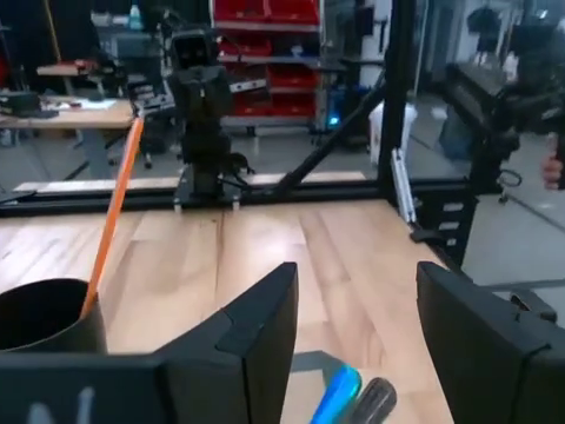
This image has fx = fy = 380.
Do I correct left or right to get aligned with the orange straw at x=135, y=133? -> left
What translation, sideways and vertical only, points the jaws at the cup? In centimeters, please. Round it. -> left by 24 cm, down by 12 cm
How much more forward travel do the fingers need to be level with the orange straw at x=135, y=133? In centimeters, please. Round it. -> roughly 16 cm
Ignoring left-right and up-down, how far ahead of the fingers along the gripper's pointing direction is the cup? In centimeters, please. Round it. -> roughly 14 cm
